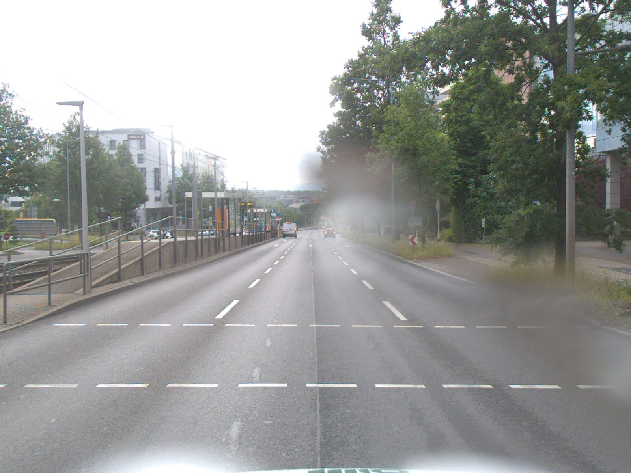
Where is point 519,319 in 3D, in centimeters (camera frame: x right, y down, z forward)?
(366, 142, 1139)

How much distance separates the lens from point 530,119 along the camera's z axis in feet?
53.8

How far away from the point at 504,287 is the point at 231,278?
855 cm

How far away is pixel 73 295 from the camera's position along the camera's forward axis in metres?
14.0

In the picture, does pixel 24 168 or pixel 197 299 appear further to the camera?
pixel 24 168

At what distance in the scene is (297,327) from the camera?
1021cm

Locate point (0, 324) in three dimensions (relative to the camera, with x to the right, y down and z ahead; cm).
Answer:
(-515, 137, 1050)

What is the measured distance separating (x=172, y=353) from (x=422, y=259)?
26.4m

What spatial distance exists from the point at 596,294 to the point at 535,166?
5381 mm

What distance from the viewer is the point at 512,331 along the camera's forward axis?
1002 centimetres

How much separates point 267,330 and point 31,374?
385 cm

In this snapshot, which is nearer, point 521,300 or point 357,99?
point 521,300

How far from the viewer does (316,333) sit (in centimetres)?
964

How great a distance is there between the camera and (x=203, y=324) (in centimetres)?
1056

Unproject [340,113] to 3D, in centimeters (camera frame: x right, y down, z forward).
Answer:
(179, -825, 4484)

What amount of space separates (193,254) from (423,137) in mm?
16189

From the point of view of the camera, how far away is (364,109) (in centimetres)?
4354

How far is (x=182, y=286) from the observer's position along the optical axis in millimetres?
17503

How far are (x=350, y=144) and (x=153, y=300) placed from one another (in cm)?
3153

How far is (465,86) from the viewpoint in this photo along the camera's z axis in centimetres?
1645

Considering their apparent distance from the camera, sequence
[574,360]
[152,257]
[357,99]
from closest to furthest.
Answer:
1. [574,360]
2. [152,257]
3. [357,99]

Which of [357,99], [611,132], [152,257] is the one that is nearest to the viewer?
[611,132]

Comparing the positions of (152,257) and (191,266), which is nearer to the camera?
(152,257)
